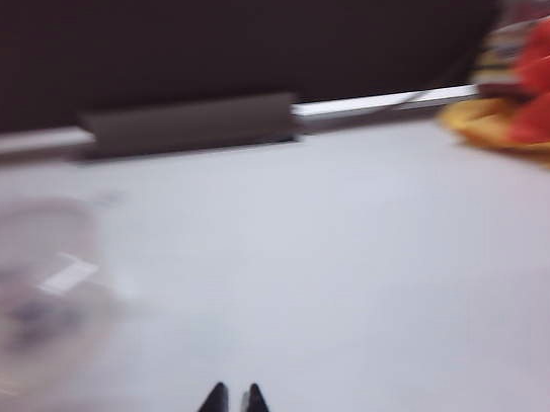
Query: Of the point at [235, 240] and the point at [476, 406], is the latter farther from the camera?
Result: Nope
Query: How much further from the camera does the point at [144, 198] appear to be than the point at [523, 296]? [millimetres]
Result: Depth difference is 256 millimeters.
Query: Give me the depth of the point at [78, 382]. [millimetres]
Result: Looks like 324 millimeters.
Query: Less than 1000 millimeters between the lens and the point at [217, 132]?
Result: Yep
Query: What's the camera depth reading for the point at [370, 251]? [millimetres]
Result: Depth: 416 millimeters.
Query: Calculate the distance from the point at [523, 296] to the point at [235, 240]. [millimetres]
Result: It's about 259 millimeters.
